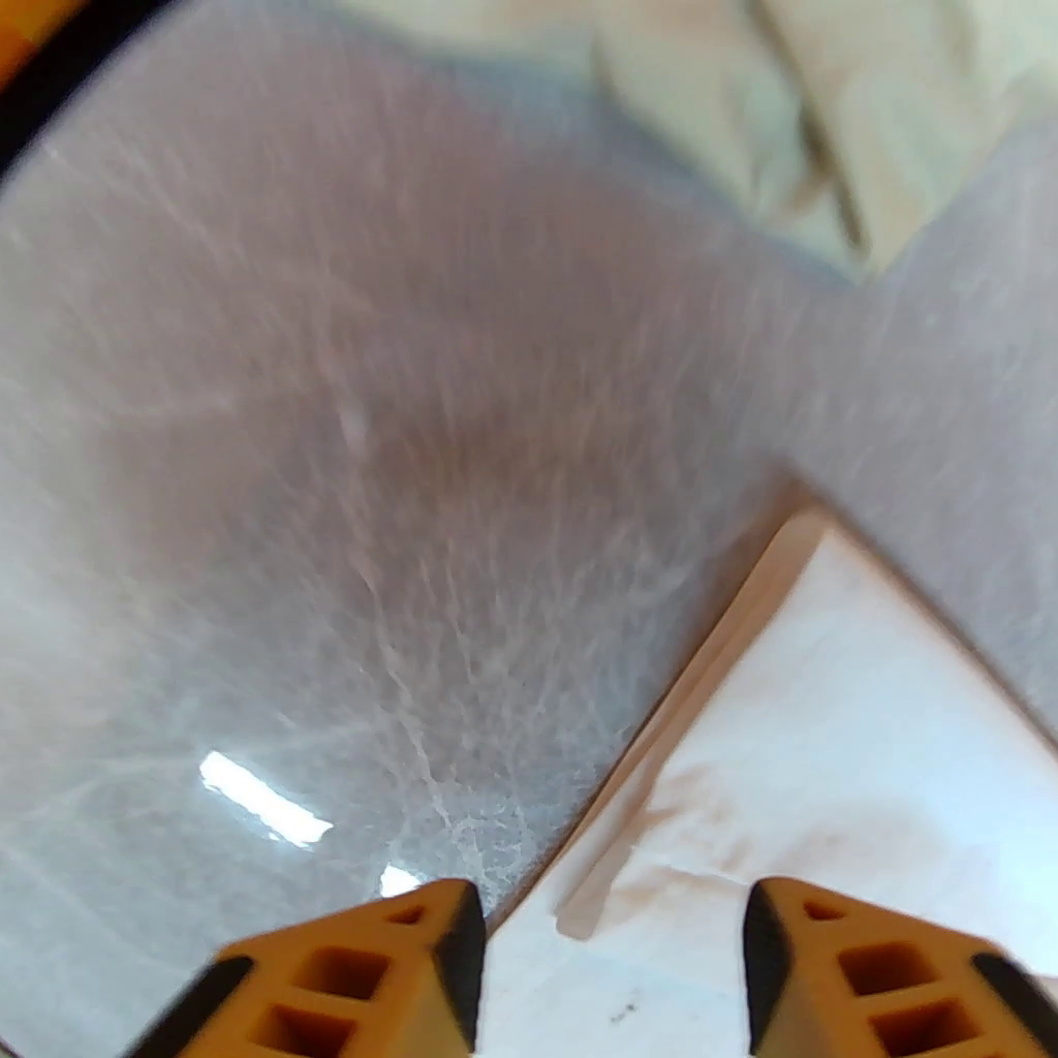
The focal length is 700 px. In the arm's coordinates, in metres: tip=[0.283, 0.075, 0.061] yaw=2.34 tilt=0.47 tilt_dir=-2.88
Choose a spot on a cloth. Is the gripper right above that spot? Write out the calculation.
Cloth: at (840, 119)
Where the gripper would land: (496, 744)
Error right in the picture ≈ 0.074 m
Error up in the picture ≈ 0.145 m
Picture right, in the arm's axes = (cos(yaw), sin(yaw)) = (cos(2.34), sin(2.34)) = (-0.696, 0.718)
Picture up, in the arm's axes = (-sin(yaw), cos(yaw)) = (-0.718, -0.696)
Move = error right · picture right + error up · picture up = 0.074 · (-0.696, 0.718) + 0.145 · (-0.718, -0.696) = (-0.156, -0.048) m
Goal = tip + move = (0.283, 0.075) + (-0.156, -0.048) = (0.127, 0.027) m
Length of the move = √((-0.156)² + (-0.048)²) = 0.163 m
Lined up (within 0.02 m)? 0.163 ≥ 0.02, so no
